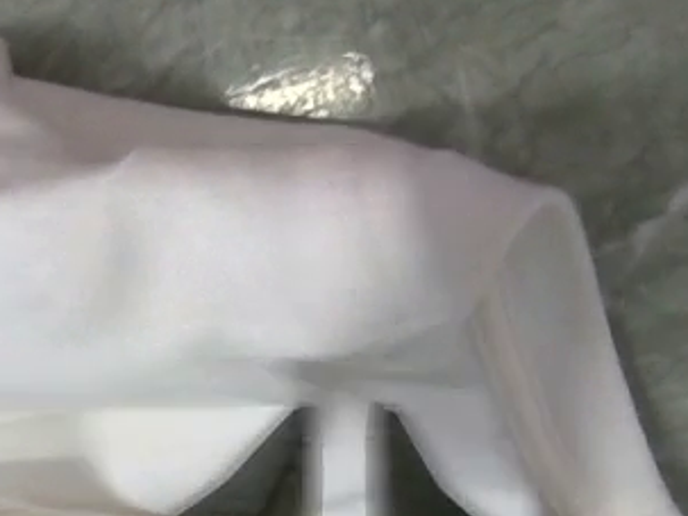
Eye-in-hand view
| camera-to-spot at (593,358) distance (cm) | 19.4 |
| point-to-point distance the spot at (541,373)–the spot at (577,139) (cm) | 5.2 |
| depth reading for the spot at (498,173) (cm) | 19.7 |
